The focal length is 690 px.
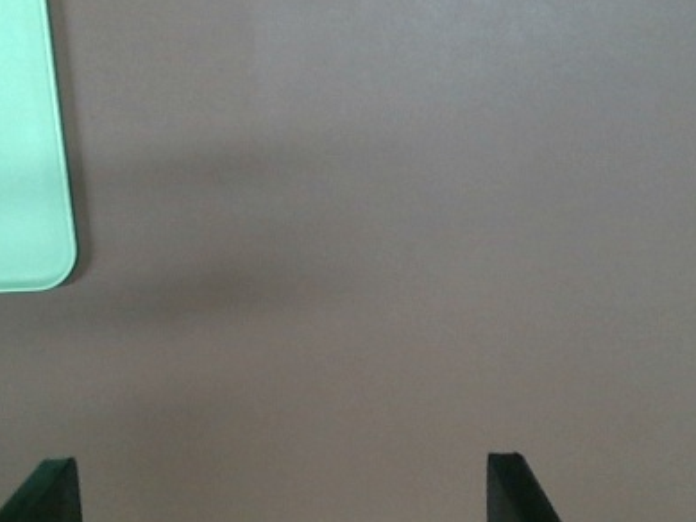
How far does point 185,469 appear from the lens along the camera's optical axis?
61.9cm

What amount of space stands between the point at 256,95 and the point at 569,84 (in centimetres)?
24.3

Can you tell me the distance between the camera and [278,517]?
0.632 meters

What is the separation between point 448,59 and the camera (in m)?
0.525

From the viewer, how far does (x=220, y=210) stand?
0.556 meters

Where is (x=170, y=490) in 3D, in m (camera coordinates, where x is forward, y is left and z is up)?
(0.624, 0.158, -0.204)

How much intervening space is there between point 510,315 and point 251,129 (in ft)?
0.858

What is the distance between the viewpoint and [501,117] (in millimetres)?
538

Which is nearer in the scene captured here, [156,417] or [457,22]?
[457,22]

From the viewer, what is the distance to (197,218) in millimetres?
558

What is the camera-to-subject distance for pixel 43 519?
5.21 inches

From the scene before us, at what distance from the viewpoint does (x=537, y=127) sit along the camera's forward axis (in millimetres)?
540

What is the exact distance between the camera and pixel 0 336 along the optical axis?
58.4 centimetres

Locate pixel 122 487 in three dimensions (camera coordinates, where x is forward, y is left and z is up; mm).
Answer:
(624, 201, -201)

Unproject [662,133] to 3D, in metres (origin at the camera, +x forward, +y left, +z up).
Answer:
(0.542, -0.247, 0.101)

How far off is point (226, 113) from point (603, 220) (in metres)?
0.314

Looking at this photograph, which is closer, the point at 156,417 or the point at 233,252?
the point at 233,252

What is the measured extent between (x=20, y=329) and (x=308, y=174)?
0.279m

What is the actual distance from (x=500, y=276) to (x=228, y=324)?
0.750 ft

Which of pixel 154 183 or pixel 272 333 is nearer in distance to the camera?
pixel 154 183

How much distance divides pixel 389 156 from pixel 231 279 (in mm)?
164
